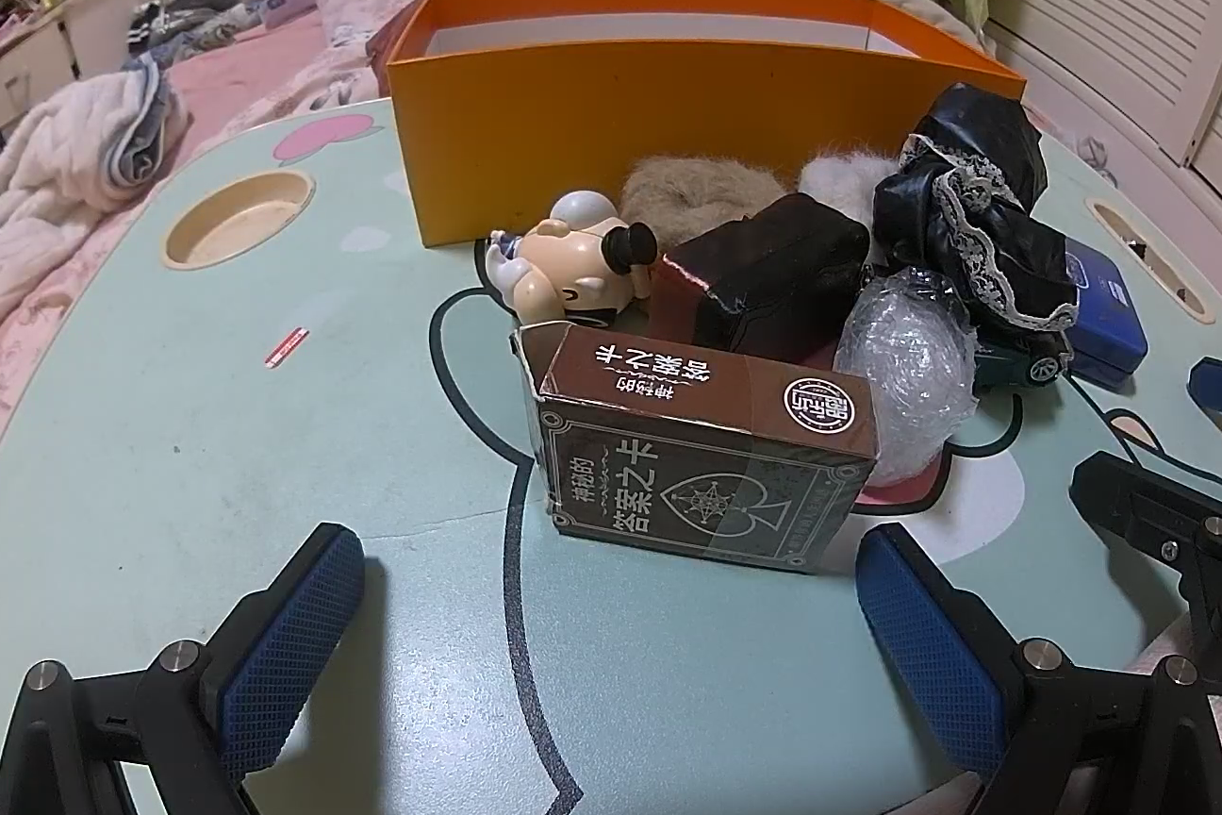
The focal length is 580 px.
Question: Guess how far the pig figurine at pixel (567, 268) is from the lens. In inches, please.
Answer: The pig figurine at pixel (567, 268) sits about 5.6 inches away.

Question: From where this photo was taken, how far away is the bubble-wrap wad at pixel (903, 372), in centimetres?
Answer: Somewhere near 10.9 centimetres.

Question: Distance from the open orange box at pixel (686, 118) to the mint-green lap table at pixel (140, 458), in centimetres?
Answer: Somewhere around 19.6 centimetres.

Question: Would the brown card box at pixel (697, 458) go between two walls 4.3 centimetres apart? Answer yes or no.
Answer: No

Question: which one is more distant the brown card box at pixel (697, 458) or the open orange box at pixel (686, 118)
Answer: The open orange box is the more distant one.

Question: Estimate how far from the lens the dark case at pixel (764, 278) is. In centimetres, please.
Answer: Somewhere near 11.8 centimetres.

